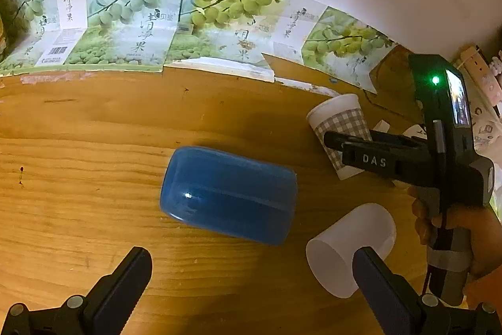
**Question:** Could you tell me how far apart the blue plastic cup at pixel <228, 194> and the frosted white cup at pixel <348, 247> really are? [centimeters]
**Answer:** approx 11.0 centimeters

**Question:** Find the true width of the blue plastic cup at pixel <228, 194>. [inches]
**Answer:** That'd be about 2.4 inches.

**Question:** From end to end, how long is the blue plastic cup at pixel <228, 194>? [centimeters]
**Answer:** Probably 10.1 centimeters.

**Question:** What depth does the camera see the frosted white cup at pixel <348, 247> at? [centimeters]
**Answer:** Depth: 18.6 centimeters.

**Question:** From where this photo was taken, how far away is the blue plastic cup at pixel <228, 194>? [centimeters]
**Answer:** Looks like 17.4 centimeters.

